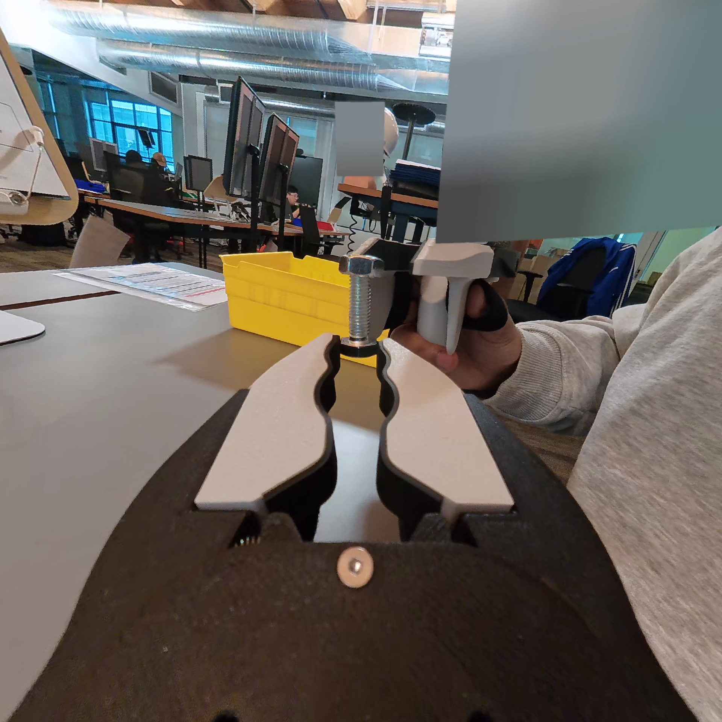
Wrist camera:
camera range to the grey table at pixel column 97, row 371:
29.8 cm
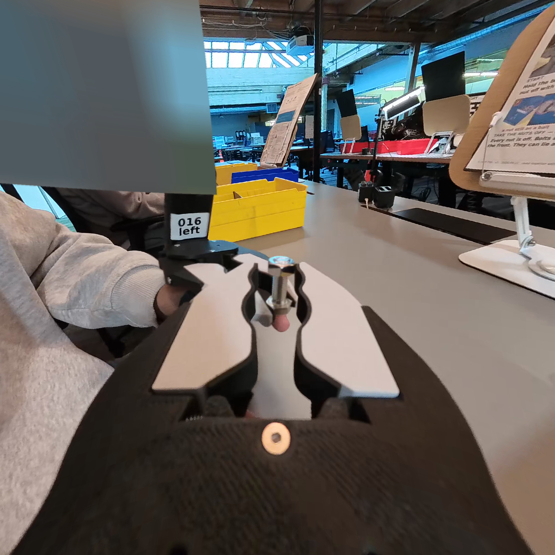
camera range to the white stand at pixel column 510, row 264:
37.9 cm
